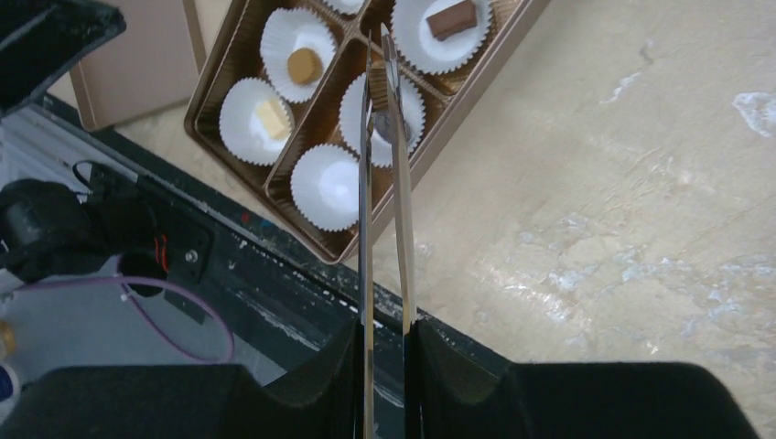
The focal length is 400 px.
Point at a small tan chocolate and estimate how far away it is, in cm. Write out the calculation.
Position in the image: (306, 68)
Edge pixels: (296, 50), (311, 81)
Apparent size = sqrt((311 - 296)^2 + (81 - 50)^2) = 34 px
Actual size ≈ 3.0 cm
Depth = focal length * actual size / apparent size = 400 * 3.0 / 34 = 35.3 cm
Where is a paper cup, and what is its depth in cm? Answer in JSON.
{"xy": [437, 57], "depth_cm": 31.4}
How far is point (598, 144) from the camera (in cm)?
29.0
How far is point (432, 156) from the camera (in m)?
0.322
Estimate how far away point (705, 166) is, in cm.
26.8
